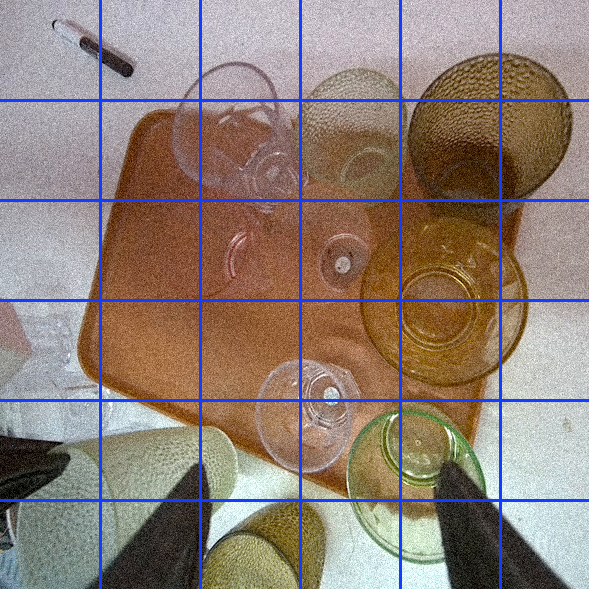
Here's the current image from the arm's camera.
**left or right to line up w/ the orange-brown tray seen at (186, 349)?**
left

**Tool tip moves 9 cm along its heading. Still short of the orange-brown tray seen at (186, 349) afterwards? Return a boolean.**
True

